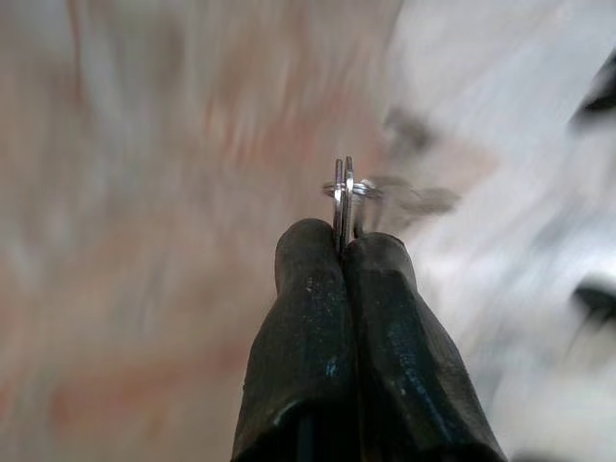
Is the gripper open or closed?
Closed, or nearly so
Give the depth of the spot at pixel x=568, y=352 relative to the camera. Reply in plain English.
It's 72.1 centimeters away.
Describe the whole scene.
Two dark gripper fingers reach up from the bottom of the photo, with small, thin silver metal pieces at their tips. The background is a blurry mix of brown, reddish and whitish areas, with a few dark shapes along the right edge.
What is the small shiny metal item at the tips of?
Gripper
